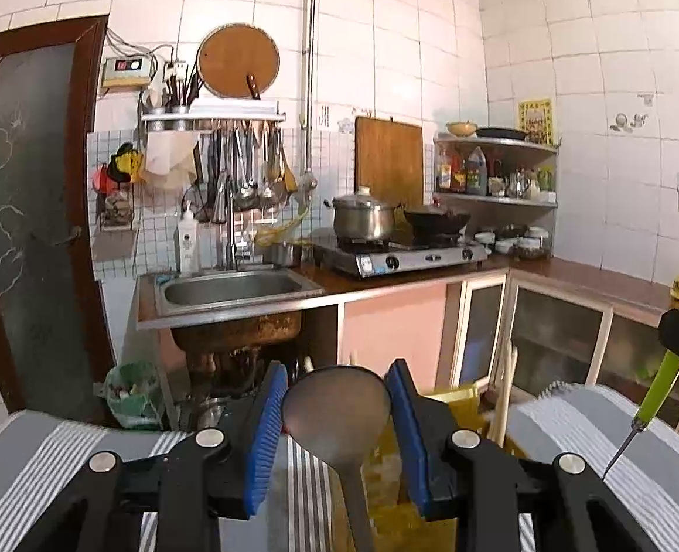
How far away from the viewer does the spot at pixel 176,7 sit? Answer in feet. 3.7
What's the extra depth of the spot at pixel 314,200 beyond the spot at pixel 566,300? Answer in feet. 1.0
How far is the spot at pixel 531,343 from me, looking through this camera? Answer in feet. 5.0
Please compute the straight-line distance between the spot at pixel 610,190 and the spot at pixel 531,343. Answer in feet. 3.1
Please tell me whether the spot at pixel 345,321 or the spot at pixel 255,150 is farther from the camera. spot at pixel 255,150
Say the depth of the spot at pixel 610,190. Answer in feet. 5.0
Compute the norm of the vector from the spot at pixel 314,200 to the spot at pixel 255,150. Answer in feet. 1.2
